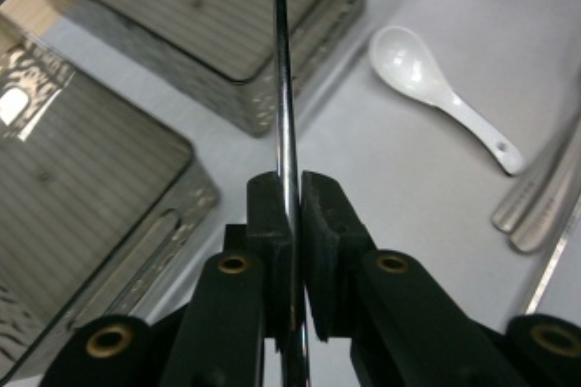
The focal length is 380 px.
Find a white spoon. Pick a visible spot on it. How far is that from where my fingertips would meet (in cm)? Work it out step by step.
Where the fingertips would meet: at (291, 202), depth ≈ 11.4 cm
White spoon: at (441, 98), depth ≈ 27.2 cm
Ahead = object depth - fingertip depth = 27.2 - 11.4 = 15.8 cm
Right of the fingertips ≈ 12.2 cm
Down from the fingertips ≈ -6.4 cm
Straight-line distance = √(ahead² + right² + down²) = √(15.8² + 12.2² + (-6.4)²) = 21.0 cm
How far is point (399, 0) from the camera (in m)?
0.31
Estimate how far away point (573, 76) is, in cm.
27.0
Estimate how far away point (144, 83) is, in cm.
31.8
